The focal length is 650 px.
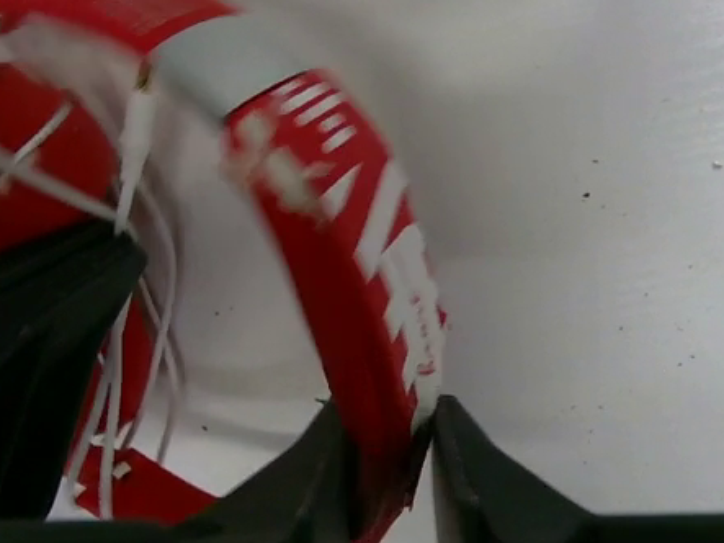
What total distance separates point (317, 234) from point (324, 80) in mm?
28

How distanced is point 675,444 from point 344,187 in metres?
0.14

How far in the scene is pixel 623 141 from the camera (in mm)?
154

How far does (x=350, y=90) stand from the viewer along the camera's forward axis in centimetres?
17.3

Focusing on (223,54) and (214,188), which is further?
(214,188)

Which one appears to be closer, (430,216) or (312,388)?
(430,216)

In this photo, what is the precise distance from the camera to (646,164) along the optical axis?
154 mm

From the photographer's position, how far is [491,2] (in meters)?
0.15

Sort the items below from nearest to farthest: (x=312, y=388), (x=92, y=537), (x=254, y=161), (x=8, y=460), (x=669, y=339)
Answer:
(x=92, y=537)
(x=254, y=161)
(x=8, y=460)
(x=669, y=339)
(x=312, y=388)

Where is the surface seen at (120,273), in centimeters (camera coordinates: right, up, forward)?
(-6.3, -0.1, 17.3)

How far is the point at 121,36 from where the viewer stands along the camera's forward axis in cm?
10.1

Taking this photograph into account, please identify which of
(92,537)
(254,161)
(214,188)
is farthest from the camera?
(214,188)

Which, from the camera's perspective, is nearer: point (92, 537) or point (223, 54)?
point (92, 537)

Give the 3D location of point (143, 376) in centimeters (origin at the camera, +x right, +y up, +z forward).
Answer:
(-7.7, -3.7, 23.0)

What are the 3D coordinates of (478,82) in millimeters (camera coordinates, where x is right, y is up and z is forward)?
(29, 46, 160)

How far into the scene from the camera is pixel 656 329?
0.17 meters

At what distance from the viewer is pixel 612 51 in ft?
0.48

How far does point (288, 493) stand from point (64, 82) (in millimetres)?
133

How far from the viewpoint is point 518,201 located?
0.555ft

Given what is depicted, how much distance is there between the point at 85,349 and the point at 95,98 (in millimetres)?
68

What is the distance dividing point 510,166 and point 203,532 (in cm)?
12.5

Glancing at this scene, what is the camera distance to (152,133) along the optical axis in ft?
0.65

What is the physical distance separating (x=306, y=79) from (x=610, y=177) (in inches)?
3.47
